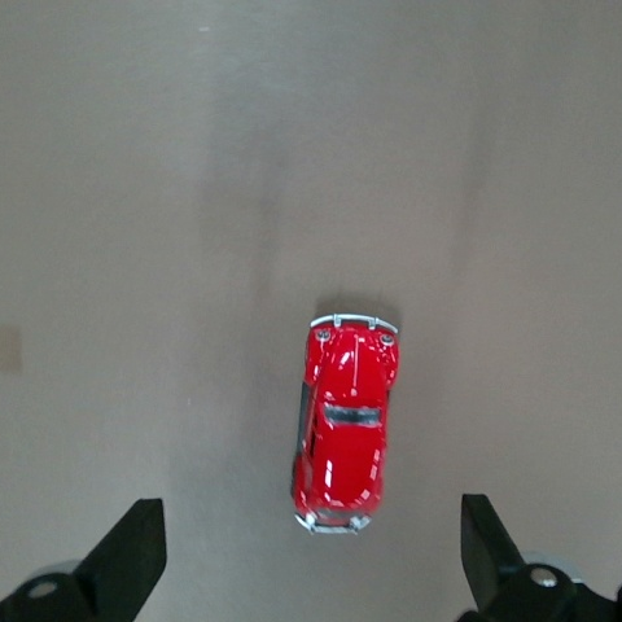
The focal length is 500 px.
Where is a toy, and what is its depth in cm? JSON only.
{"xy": [350, 372], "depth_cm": 23.0}
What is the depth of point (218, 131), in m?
0.227
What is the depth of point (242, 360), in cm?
25.0
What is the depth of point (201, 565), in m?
0.269
